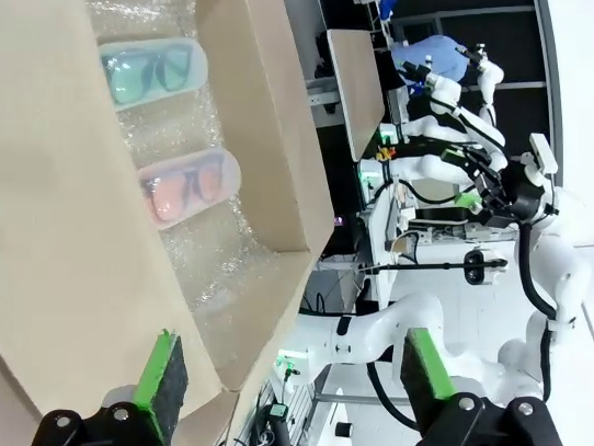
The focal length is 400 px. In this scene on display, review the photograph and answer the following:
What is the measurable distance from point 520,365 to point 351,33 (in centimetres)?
184.1

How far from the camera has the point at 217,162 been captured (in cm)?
47.0

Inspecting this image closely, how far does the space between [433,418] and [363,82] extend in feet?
7.349

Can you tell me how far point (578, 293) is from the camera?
1.899 ft

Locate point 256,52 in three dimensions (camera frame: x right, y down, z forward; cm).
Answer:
(-4.4, -19.6, 42.6)

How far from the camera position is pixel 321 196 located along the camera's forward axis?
0.889 m

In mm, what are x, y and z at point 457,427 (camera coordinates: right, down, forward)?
(45, 56, 94)

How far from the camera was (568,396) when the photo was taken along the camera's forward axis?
2383 millimetres

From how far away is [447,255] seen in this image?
453.1 cm

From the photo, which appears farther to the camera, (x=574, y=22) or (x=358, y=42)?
(x=574, y=22)

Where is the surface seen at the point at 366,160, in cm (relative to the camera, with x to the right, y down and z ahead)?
(37.1, -33.1, 207.6)

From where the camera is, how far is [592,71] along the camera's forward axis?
341.0cm

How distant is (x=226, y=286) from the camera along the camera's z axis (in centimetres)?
44.7

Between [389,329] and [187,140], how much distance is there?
2.104ft

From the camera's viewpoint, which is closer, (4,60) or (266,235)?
(4,60)

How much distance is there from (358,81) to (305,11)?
1.405 meters

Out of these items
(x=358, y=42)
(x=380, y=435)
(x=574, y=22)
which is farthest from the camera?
(x=574, y=22)

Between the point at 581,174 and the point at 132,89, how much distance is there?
17.115 ft

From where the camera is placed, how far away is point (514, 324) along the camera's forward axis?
10.888 feet

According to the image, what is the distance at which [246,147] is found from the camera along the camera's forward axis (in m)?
0.481

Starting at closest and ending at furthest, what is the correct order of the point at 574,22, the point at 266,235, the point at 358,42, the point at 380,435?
1. the point at 266,235
2. the point at 358,42
3. the point at 380,435
4. the point at 574,22

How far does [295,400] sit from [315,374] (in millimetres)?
178

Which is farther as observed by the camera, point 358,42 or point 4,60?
point 358,42
